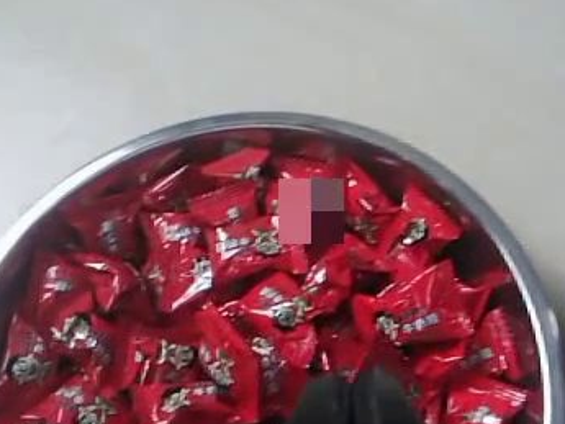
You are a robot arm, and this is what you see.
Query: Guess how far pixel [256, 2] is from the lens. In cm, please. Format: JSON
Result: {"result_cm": 44.2}
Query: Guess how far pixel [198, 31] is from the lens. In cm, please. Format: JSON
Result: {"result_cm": 43.7}
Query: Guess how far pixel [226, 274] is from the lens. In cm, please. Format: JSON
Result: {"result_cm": 32.8}
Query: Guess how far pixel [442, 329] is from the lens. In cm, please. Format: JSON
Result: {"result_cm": 30.4}
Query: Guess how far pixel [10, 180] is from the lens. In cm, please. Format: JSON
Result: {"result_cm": 40.5}
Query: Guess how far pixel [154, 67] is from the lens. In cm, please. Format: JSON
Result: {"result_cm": 42.9}
